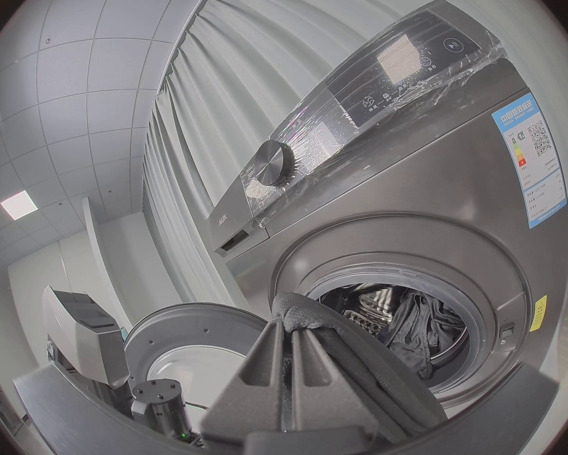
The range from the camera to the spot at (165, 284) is 306cm.
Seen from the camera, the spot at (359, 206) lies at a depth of 17cm.
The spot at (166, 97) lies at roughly 135cm from the camera.
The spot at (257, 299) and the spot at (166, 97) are 223cm apart.
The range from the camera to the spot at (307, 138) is 18cm.
